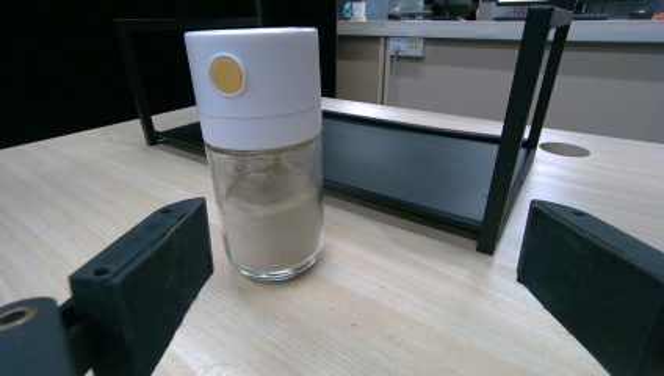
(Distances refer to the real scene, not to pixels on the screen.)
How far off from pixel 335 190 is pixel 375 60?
1487 mm

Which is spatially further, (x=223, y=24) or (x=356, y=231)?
(x=223, y=24)

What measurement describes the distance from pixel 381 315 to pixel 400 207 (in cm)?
9.5

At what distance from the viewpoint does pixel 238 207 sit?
175 millimetres

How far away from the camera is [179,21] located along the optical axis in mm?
398

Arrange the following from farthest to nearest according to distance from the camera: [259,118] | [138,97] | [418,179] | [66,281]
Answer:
1. [138,97]
2. [418,179]
3. [66,281]
4. [259,118]

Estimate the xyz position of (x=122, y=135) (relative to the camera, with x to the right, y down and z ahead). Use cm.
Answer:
(-28.0, -7.1, 45.5)

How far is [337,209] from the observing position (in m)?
0.274

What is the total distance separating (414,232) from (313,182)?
96 millimetres

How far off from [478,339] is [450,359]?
20 mm

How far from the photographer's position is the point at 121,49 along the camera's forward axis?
367 millimetres

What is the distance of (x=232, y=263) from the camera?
202 millimetres

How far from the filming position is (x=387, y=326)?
16.8 cm

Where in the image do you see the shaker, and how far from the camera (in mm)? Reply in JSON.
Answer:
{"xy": [263, 154], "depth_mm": 160}

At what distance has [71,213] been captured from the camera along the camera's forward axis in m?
0.273

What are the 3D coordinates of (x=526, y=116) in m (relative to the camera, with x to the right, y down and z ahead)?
(0.102, -0.037, 0.177)

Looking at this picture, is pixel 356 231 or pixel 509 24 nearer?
pixel 356 231

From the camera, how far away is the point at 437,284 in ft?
0.640
